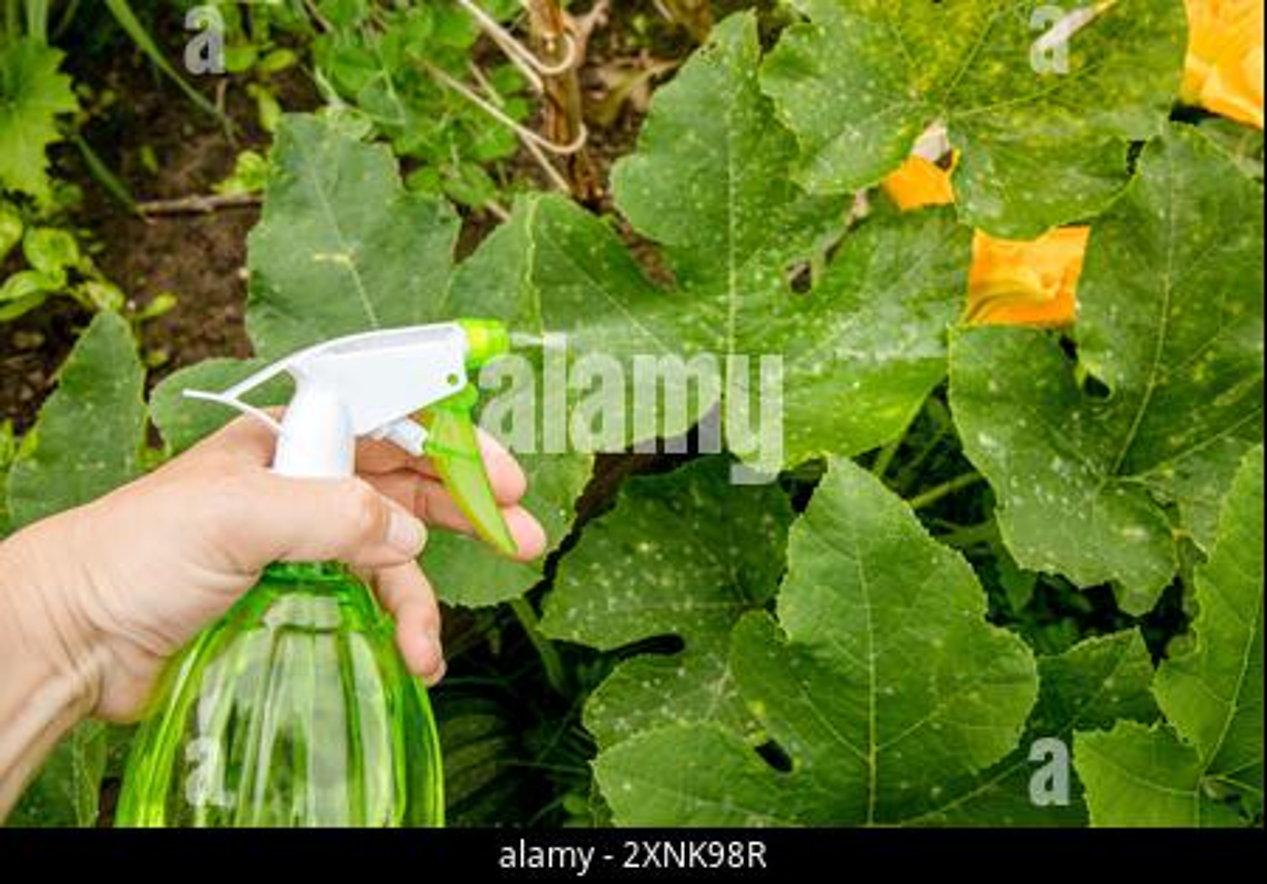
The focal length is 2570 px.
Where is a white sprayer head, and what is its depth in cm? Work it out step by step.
Position in the image: (356, 395)
Opposite edges: (187, 395), (468, 353)
Size in pixels = sqrt((468 - 187)**2 + (395 - 353)**2) = 284 px
Actual size ~ 9.3 cm
Distance from the camera = focal length * actual size / size in pixels = 2570 * 9.3 / 284 = 84.2 cm
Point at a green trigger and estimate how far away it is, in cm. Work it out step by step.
Position in the image: (465, 465)
Opposite edges: (443, 401), (502, 553)
Size in pixels = sqrt((502 - 443)**2 + (553 - 401)**2) = 163 px
Actual size ~ 5.5 cm
Distance from the camera = focal length * actual size / size in pixels = 2570 * 5.5 / 163 = 86.7 cm
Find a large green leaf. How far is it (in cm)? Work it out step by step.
Position in the image: (744, 274)
Opposite edges: (525, 201), (941, 375)
Size in pixels = sqrt((941 - 525)**2 + (375 - 201)**2) = 451 px
Actual size ~ 18.1 cm
Distance from the camera = focal length * actual size / size in pixels = 2570 * 18.1 / 451 = 103.1 cm
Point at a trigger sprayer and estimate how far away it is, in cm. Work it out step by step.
Position in the image: (319, 626)
Opposite edges: (246, 823), (426, 327)
Size in pixels = sqrt((426 - 246)**2 + (823 - 327)**2) = 528 px
Actual size ~ 17.9 cm
Distance from the camera = focal length * actual size / size in pixels = 2570 * 17.9 / 528 = 87.1 cm
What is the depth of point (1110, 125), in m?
0.992
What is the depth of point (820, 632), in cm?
90.1
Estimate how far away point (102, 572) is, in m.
0.866
